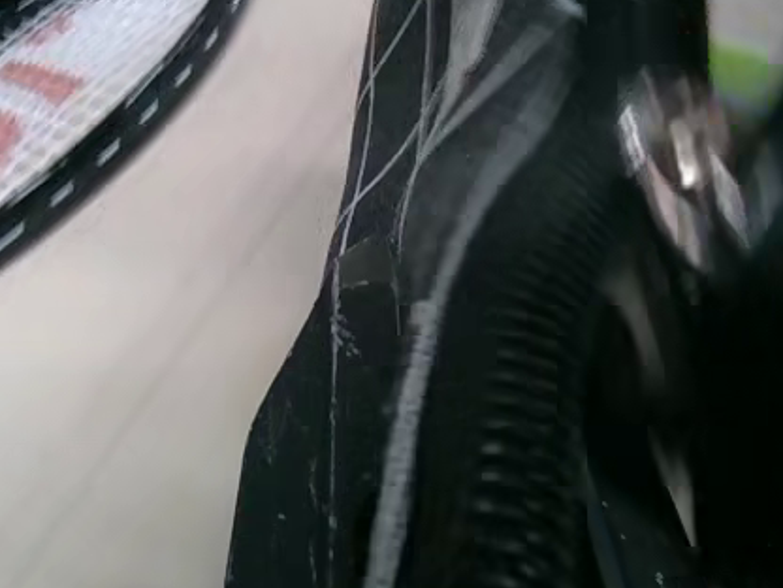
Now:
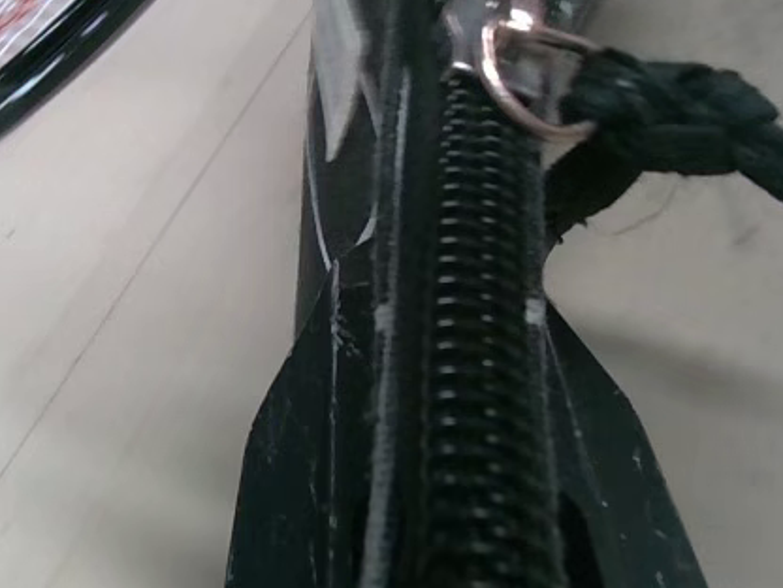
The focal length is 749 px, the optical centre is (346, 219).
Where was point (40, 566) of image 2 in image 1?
out of view
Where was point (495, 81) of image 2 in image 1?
moved
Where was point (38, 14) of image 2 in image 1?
[11, 167]
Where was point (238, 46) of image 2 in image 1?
[206, 240]
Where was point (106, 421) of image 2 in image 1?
out of view
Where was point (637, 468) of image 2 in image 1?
on the gripper
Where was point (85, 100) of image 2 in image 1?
[46, 273]
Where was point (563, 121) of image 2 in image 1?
on the gripper
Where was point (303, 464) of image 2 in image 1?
on the gripper
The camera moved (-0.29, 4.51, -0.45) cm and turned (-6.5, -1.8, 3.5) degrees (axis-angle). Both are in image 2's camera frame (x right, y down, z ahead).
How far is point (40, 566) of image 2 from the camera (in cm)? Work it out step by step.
Same point in image 1: out of view, so can't triangulate
Depth ≈ 18.0 cm
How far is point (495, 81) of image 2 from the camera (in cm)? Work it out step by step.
Same point in image 1: it moved, so can't triangulate
Depth ≈ 6.4 cm
